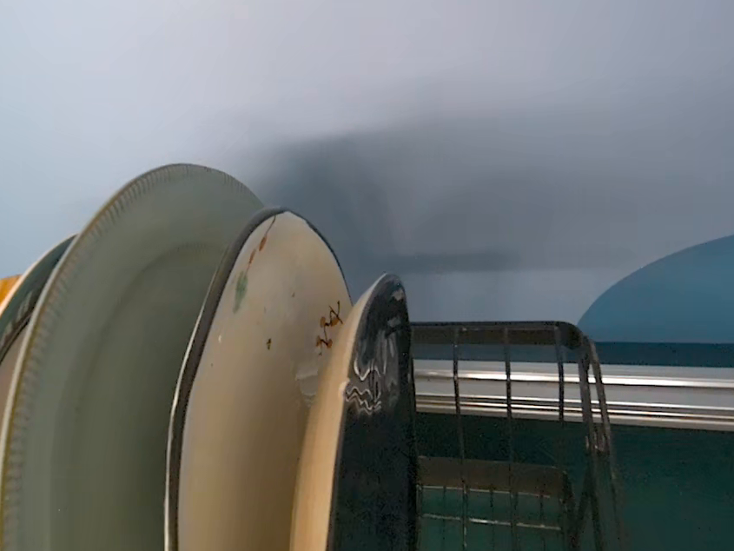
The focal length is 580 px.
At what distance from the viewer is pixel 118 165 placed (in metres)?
0.400

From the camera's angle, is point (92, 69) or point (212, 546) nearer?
point (212, 546)

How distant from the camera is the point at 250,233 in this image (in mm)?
185

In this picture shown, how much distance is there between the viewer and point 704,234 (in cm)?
40.3

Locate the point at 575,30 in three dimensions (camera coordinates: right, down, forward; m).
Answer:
(0.094, -0.109, 0.312)

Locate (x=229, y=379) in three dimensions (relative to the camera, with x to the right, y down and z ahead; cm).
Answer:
(-4.6, 3.2, 18.6)

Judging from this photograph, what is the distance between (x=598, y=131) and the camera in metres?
0.352

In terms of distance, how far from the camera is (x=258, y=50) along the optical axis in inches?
12.83

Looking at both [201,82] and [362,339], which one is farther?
[201,82]

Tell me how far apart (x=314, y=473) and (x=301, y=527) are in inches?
0.56

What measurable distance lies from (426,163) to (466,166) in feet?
0.075

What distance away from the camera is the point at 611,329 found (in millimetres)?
482

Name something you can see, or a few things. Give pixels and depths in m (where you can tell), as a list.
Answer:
- cream flower plate (246, 501): 0.196 m
- navy plate (361, 547)

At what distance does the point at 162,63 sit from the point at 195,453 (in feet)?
0.846

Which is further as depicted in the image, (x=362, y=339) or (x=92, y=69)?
(x=92, y=69)

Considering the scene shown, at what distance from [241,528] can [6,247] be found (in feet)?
1.417

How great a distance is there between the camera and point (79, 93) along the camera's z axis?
356mm

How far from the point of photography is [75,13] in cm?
31.4
